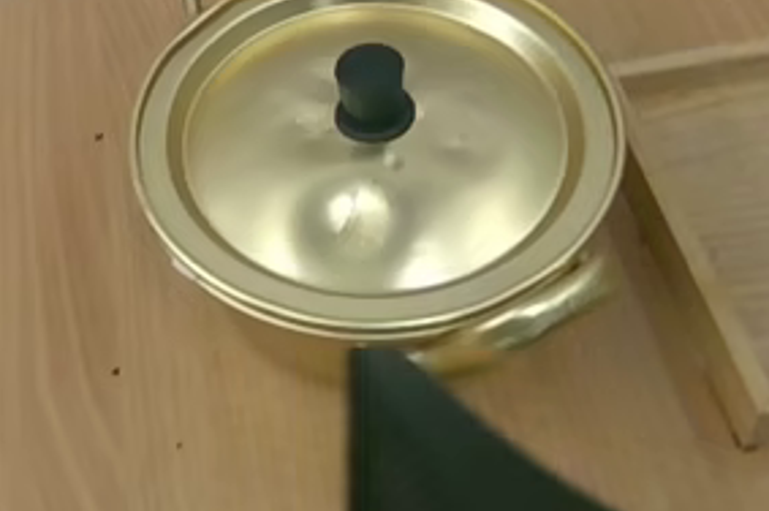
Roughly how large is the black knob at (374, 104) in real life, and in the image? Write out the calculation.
True size ≈ 3.3 cm
Edge pixels: (374, 44), (374, 142)
Size in the image = 142 - 44 = 98 px
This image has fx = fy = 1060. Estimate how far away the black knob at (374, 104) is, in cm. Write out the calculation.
Depth = focal length * true size / size in the image = 1060 * 3.3 / 98 = 35.7 cm
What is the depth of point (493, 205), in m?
0.343
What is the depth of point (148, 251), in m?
0.436
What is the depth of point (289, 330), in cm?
33.1
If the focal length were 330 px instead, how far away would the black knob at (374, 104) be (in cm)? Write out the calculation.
Depth = focal length * true size / size in the image = 330 * 3.3 / 98 = 11.1 cm
